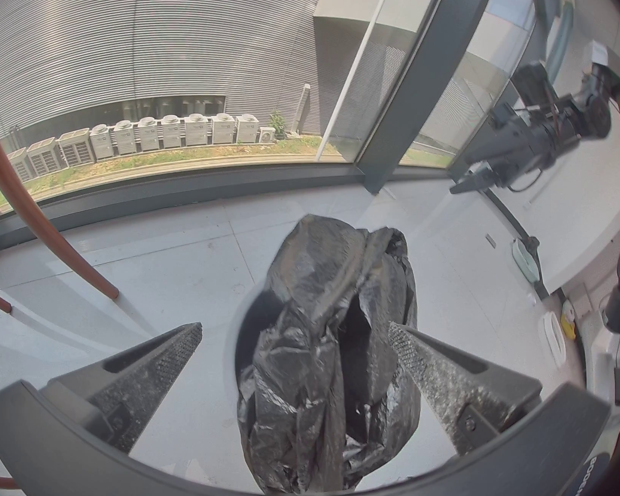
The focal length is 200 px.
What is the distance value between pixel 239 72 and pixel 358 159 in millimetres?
642

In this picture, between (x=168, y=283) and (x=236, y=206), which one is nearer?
(x=168, y=283)

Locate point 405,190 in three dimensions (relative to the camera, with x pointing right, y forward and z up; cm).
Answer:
(55.1, 105.0, 32.0)

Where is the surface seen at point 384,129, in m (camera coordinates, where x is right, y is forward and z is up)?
(0.322, 0.719, 0.483)

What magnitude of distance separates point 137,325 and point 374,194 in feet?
3.12

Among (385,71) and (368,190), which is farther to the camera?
(368,190)

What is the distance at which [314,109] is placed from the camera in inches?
24.40

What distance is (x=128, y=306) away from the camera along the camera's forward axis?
0.30 metres

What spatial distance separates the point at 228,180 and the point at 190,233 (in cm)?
20.9

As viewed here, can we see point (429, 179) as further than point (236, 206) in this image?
Yes

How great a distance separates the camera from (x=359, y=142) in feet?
2.73

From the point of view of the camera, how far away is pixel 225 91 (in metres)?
0.42

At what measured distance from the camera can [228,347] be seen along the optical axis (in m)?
0.34

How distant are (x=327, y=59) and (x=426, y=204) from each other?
0.91 metres

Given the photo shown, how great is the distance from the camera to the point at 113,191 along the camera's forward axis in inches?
14.73

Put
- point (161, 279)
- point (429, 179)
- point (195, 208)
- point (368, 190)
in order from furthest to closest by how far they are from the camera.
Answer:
1. point (429, 179)
2. point (368, 190)
3. point (195, 208)
4. point (161, 279)

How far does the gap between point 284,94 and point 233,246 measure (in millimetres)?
505

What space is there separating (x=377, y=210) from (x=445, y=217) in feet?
1.86

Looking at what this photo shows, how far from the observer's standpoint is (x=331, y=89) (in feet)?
1.90

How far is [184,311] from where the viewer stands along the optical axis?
0.34 m

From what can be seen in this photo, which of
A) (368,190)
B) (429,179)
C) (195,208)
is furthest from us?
(429,179)

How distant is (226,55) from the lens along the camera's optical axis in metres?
0.34

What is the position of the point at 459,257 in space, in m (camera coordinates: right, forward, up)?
(0.727, 0.844, -0.060)
